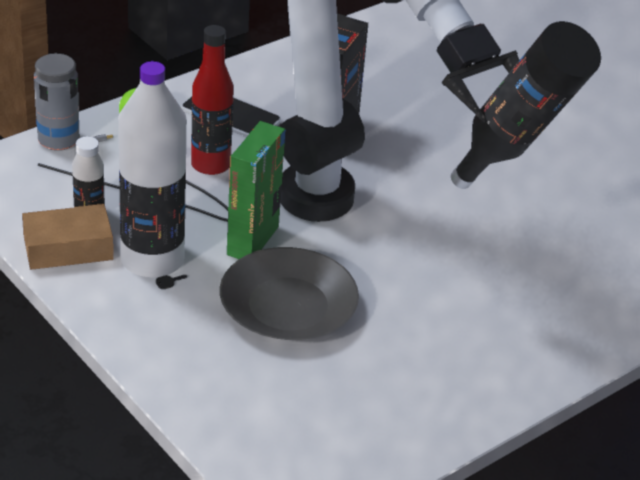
**Give me the range from the camera to the box located at <67, 236>.**
7.1ft.

**Please report the distance between the lens and the bottle located at <88, 174>.**
7.2ft.

**What's the camera depth reading for the spot at <41, 87>?**
7.5ft.

**What's the z-distance of the spot at <213, 143> from the camera?**
7.6ft.

**I'd like the distance from the camera to the spot at <227, 180>.**
7.7ft.

**The spot at <288, 44> is it farther from camera than the spot at <576, 354>? Reply YES or NO.**
YES.

**Does the spot at <331, 309> sit beyond the 10ft mark from the camera? Reply YES or NO.**
NO.

**I want to know how far the box located at <67, 236> is from the spot at <85, 166>.**
0.3ft.

